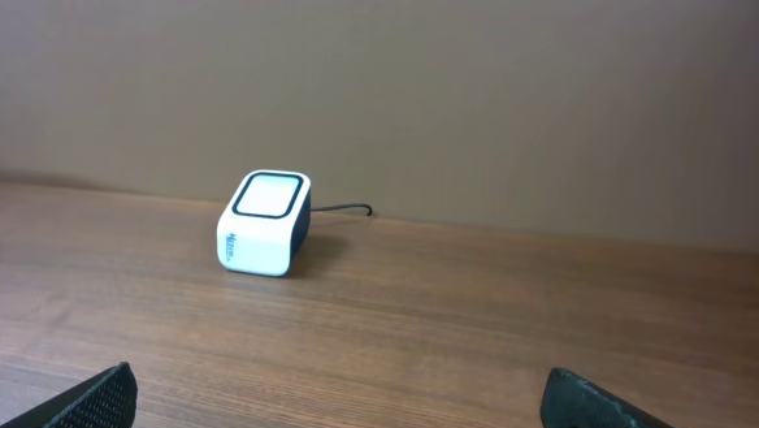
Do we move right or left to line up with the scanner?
That's left.
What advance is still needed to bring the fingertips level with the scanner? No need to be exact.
359 millimeters.
